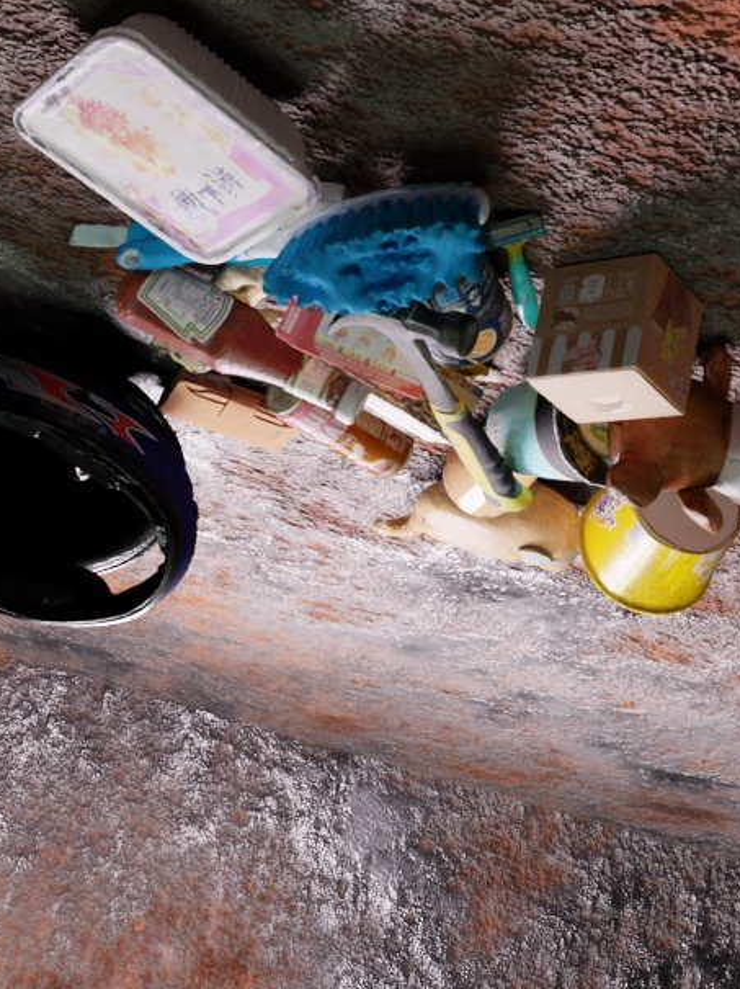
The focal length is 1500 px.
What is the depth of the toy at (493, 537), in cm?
152.4
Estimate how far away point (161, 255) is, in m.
1.161
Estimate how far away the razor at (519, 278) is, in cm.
109.9
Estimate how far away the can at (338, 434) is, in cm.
139.4
